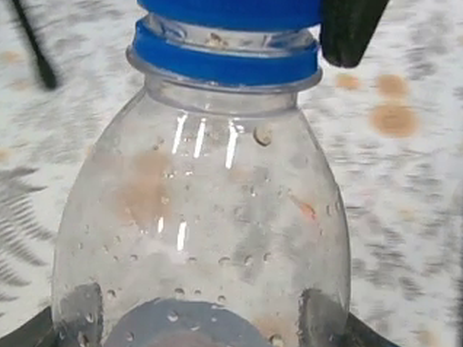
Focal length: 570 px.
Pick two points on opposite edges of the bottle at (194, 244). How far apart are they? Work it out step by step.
Physical span ≈ 5.4 cm
Edge pixels: (57, 244), (347, 244)
Span in the image = 347 - 57 = 290 px
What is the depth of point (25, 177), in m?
0.433
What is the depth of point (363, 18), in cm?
8.7
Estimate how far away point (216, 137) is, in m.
0.089
